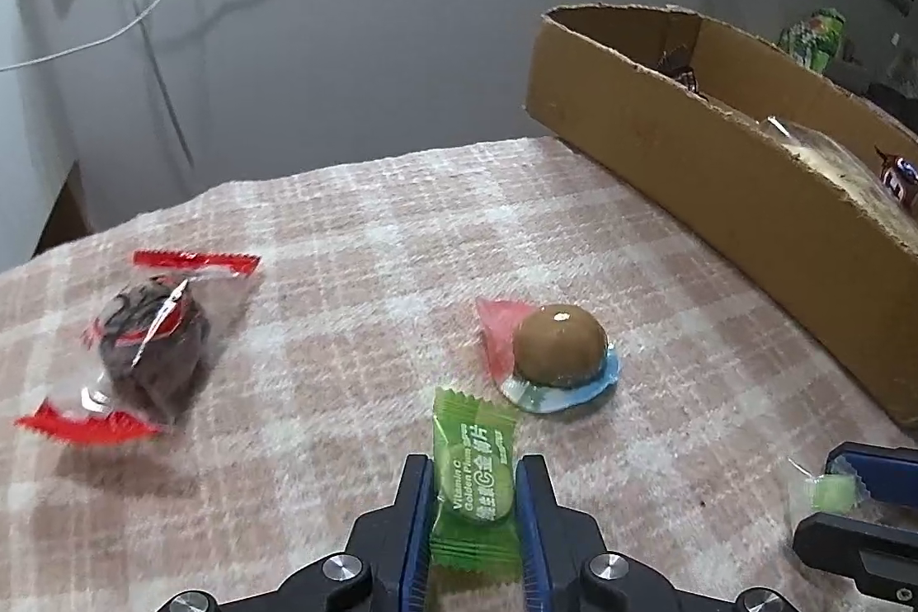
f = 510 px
Q1. Zoomed in at the bottom of this image and scrolling up, which of the brown ball candy @ (x=560, y=344) or the green candy packet @ (x=473, y=534) comes into view first? Format: JSON
A1. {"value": "the green candy packet"}

Q2. If paint floods the photo upward from the bottom, does the brown ball candy @ (x=560, y=344) stay clear of it longer than the green candy packet @ (x=473, y=534)? Format: JSON
A2. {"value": "yes"}

Q3. Would it be wrong to say the part of the cardboard box @ (x=899, y=325) is in the left half of the picture? Format: JSON
A3. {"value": "yes"}

